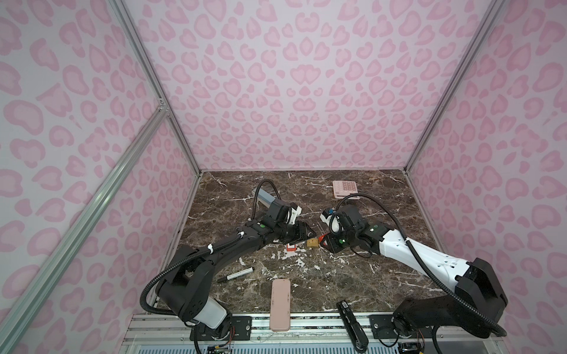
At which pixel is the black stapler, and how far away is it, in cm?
(356, 332), 69.6 cm
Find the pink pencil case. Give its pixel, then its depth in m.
(280, 287), 0.818 m
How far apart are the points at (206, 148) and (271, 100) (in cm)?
44.4
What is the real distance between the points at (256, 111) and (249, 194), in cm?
40.6
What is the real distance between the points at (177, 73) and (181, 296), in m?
0.827
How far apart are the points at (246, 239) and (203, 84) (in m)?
0.698
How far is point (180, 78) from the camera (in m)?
0.887
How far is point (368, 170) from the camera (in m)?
1.223
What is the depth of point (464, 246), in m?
0.888
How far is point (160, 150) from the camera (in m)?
0.948
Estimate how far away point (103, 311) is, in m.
0.662
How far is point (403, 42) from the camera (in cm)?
80.5
